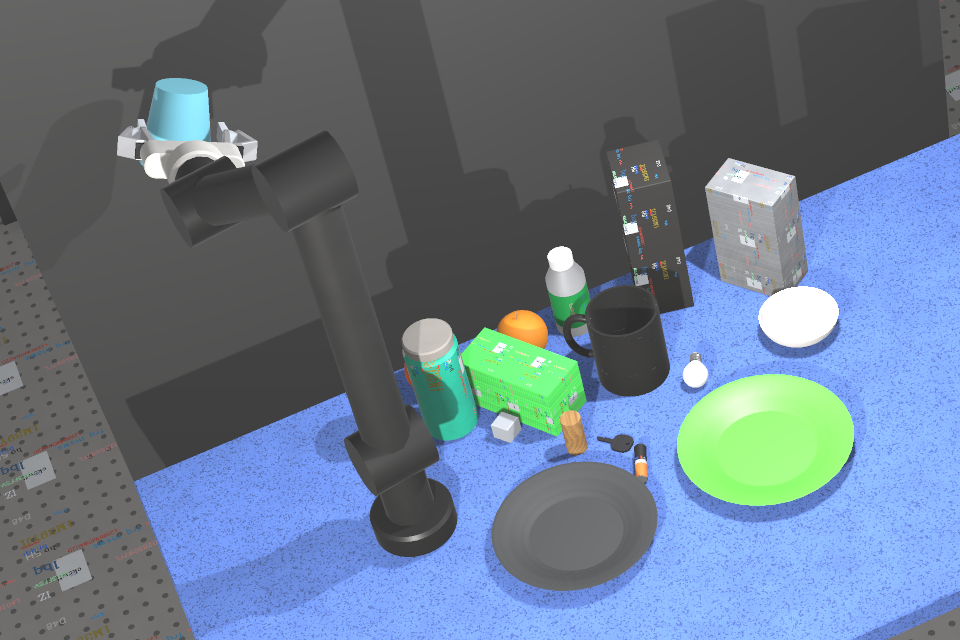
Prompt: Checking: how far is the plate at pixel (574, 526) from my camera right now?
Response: Approximately 2.70 m.

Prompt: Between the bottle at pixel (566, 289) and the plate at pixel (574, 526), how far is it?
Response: Approximately 0.32 m.

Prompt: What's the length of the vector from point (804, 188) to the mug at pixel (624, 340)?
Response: Approximately 0.83 m.

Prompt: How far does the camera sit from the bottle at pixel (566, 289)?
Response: Approximately 2.87 m.

